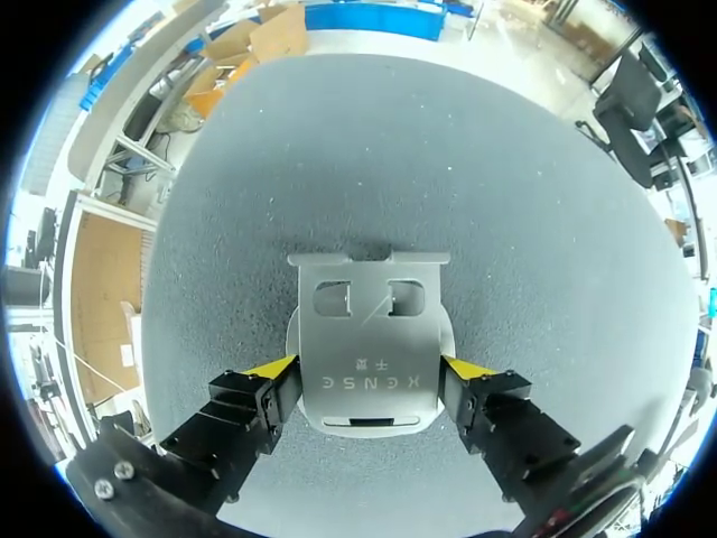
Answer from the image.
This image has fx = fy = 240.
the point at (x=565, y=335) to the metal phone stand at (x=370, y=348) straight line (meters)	0.131
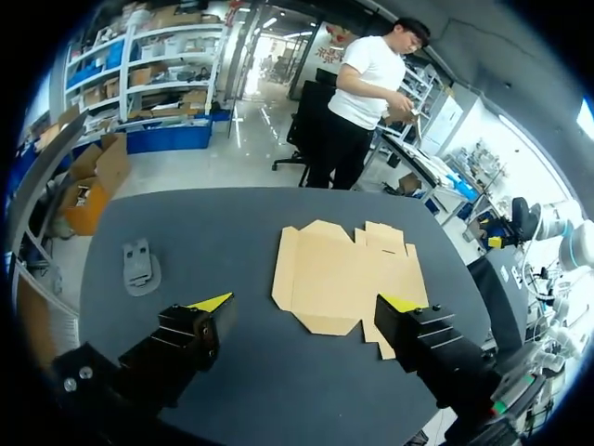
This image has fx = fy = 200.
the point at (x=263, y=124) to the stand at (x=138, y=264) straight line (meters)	2.866
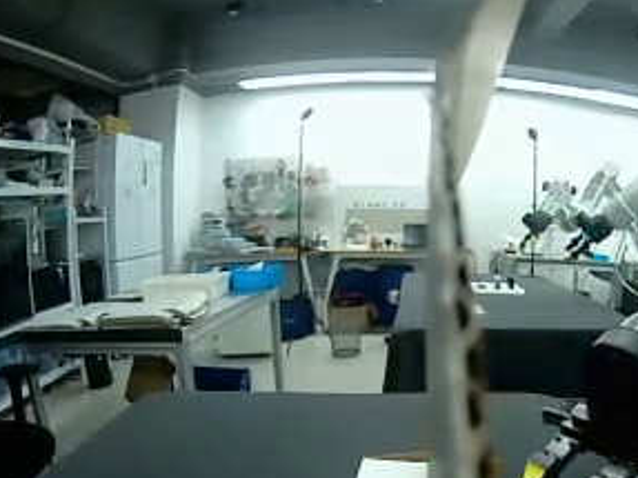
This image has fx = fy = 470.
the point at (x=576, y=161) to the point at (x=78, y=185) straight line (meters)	4.720
